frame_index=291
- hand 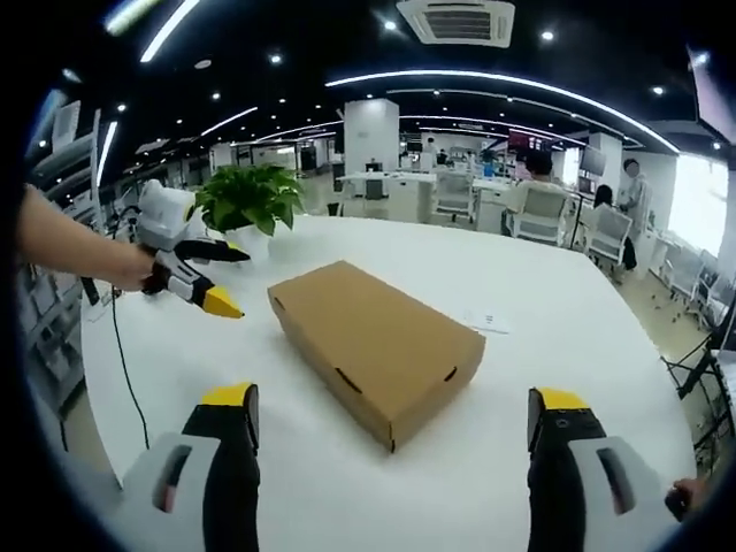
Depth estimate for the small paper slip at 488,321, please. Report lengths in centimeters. 43.0 cm
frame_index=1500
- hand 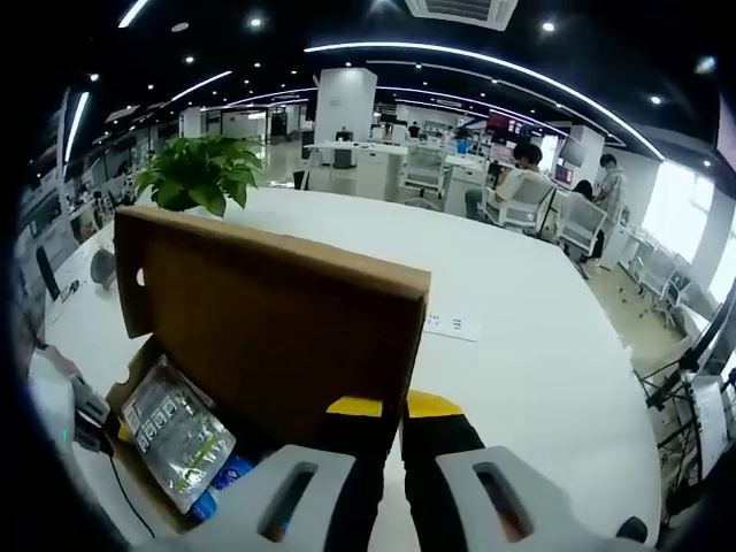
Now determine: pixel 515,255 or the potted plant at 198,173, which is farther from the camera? Pixel 515,255
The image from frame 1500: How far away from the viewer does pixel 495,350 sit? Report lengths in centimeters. 36.5 cm
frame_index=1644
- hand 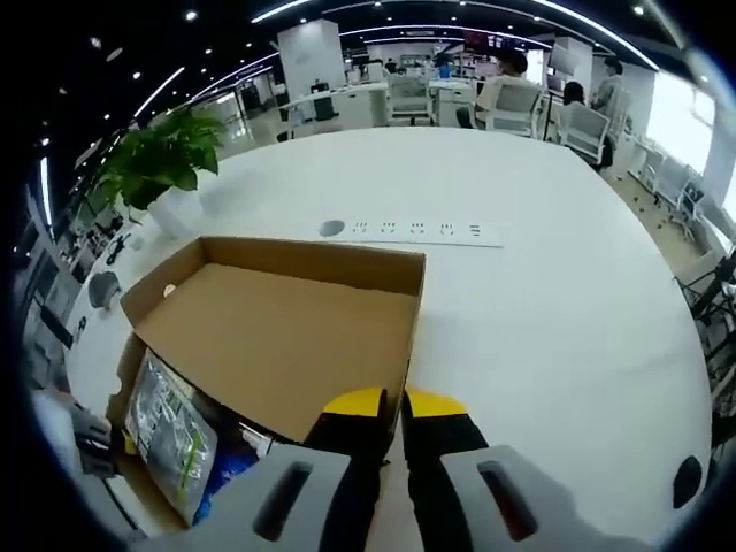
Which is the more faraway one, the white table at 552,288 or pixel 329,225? Pixel 329,225
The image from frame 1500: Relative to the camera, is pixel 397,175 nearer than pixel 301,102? Yes
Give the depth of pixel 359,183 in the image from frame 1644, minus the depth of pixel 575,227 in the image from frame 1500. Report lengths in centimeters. -151.4 cm
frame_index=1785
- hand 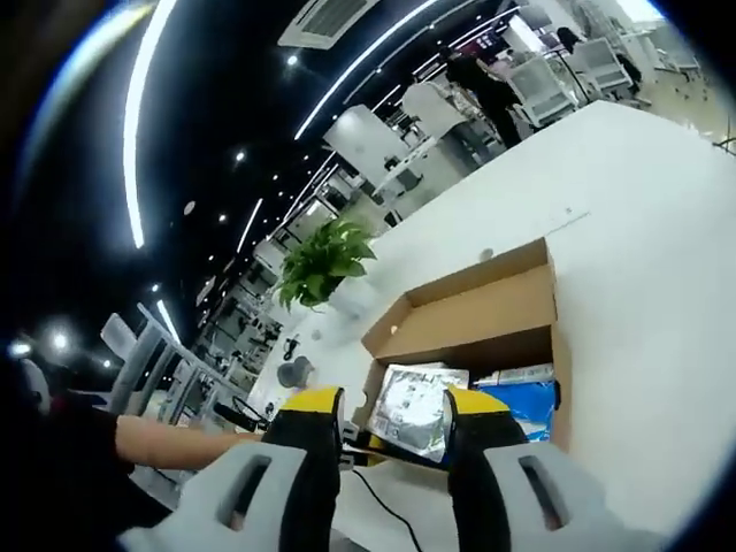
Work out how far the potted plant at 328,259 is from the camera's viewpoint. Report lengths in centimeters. 69.5 cm
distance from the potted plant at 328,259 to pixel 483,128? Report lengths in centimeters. 271.6 cm
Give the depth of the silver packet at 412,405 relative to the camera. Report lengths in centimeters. 29.6 cm
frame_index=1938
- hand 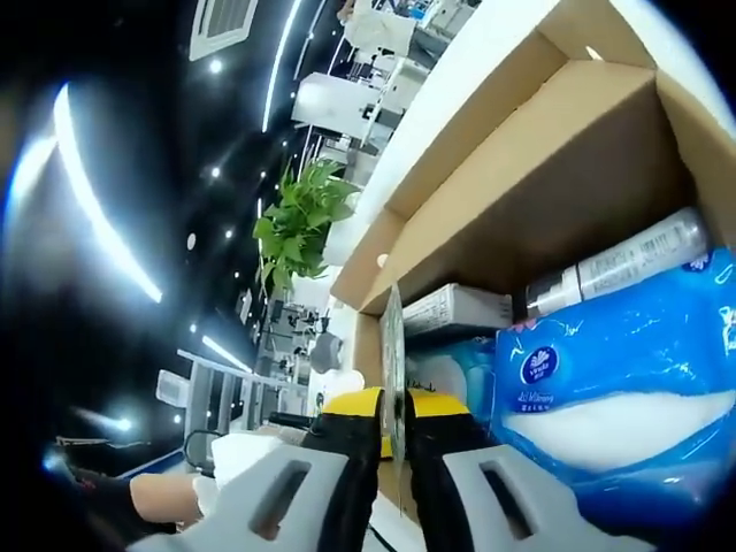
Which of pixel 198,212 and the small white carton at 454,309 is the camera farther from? Pixel 198,212
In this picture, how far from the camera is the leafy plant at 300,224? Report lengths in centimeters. 55.2 cm
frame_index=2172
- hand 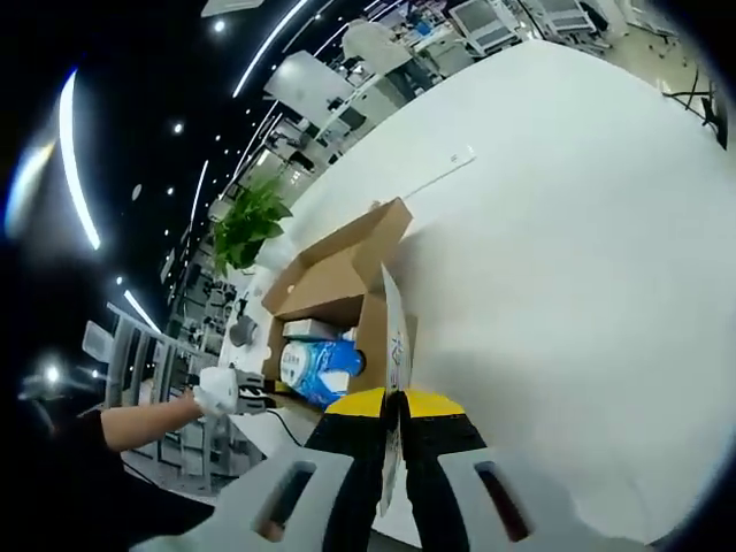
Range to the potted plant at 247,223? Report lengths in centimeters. 65.7 cm
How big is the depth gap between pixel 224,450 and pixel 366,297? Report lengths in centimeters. 142.1 cm
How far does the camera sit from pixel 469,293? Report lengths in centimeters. 27.1 cm
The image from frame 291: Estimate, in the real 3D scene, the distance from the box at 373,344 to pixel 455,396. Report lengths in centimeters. 14.2 cm
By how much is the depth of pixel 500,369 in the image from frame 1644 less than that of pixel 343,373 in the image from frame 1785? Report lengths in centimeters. 42.3 cm
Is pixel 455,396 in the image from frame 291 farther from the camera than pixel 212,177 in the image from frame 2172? No
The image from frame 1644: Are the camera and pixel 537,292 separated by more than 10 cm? Yes
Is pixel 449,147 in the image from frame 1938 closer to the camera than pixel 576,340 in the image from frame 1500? Yes
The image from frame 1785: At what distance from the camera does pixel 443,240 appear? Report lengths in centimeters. 70.6 cm
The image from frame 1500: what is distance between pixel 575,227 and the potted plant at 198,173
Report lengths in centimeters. 291.2 cm
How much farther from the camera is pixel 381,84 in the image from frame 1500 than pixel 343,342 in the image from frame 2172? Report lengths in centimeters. 412.3 cm
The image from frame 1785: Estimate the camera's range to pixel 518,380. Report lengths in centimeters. 23.3 cm
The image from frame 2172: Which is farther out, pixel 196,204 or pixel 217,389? Pixel 196,204
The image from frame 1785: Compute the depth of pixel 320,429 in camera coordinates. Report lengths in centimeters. 7.3 cm
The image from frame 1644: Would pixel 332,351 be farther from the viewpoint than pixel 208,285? No
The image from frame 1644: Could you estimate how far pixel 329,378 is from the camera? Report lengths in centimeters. 14.7 cm
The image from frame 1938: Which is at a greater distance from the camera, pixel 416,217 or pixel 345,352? Pixel 345,352
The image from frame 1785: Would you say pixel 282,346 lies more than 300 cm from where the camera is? No
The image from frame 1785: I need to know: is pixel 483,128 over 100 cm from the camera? Yes
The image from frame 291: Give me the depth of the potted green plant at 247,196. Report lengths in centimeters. 53.1 cm
